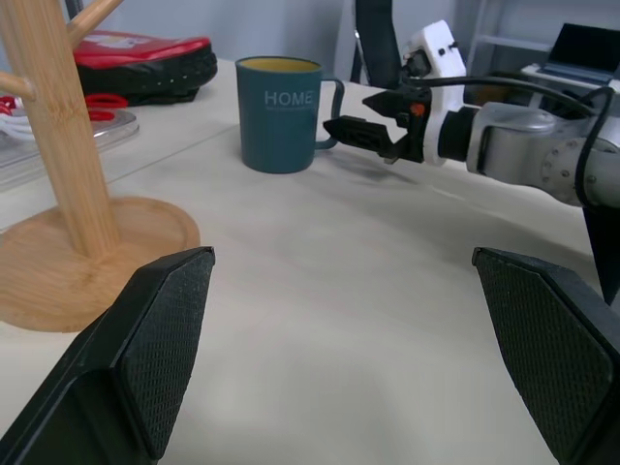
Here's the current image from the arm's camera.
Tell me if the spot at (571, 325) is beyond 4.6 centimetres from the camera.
yes
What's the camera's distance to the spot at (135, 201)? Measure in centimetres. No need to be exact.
~29 centimetres
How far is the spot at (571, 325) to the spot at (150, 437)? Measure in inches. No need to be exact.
~3 inches
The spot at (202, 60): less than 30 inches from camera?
yes
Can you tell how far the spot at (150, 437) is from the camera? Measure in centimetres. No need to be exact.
~7 centimetres
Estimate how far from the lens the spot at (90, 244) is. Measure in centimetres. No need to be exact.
~23 centimetres
